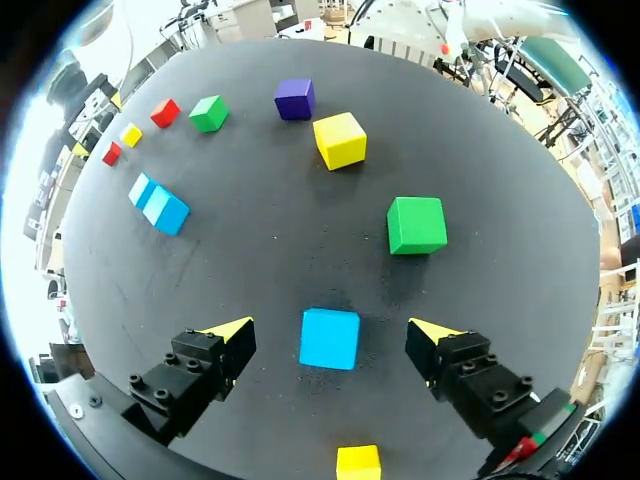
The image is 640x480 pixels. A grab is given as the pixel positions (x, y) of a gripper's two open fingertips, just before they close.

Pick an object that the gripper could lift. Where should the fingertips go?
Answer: [[308, 157], [369, 138]]

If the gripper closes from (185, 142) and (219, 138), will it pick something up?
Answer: No

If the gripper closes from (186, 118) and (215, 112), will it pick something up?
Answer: No

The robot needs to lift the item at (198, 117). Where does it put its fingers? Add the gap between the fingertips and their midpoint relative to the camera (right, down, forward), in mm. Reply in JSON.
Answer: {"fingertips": [[198, 139], [225, 101]], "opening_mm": 61, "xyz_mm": [-135, -144, 181]}

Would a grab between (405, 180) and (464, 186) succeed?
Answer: No

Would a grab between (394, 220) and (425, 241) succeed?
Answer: No

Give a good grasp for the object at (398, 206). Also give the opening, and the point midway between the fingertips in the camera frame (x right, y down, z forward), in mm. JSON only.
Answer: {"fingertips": [[384, 179], [434, 288]], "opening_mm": 86, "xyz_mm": [56, -10, 139]}

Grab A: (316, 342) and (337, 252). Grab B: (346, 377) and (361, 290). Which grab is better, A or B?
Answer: B

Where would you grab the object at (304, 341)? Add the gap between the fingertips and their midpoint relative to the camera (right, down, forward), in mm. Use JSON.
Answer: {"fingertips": [[291, 329], [372, 335]], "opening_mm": 53, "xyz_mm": [1, 57, 127]}

